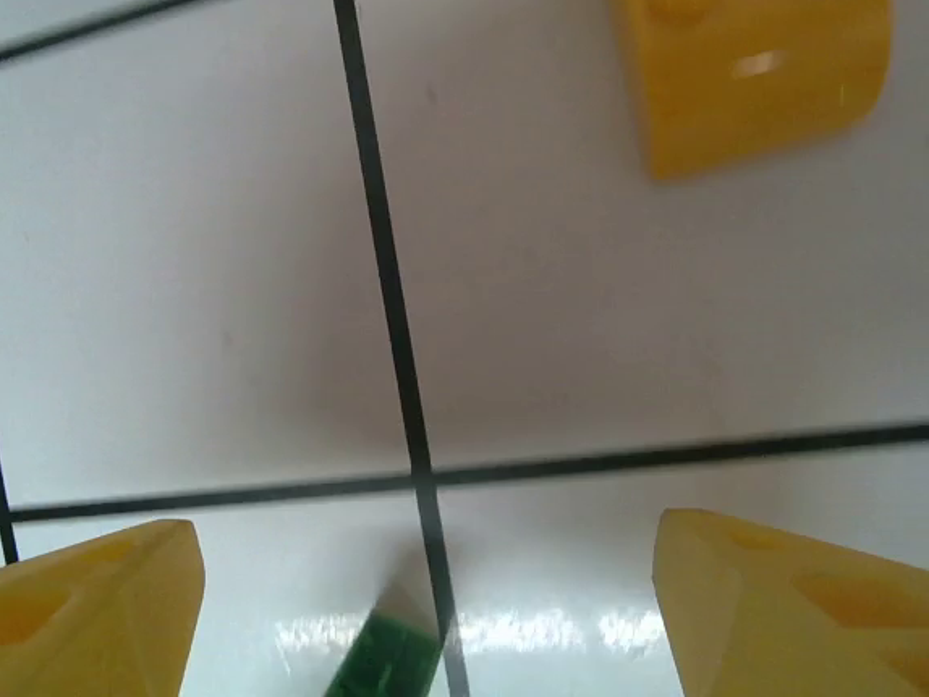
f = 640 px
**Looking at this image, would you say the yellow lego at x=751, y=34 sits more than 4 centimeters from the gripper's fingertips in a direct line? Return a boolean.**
true

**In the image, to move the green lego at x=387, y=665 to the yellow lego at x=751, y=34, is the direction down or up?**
up

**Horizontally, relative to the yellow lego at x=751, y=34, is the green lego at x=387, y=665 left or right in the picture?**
left

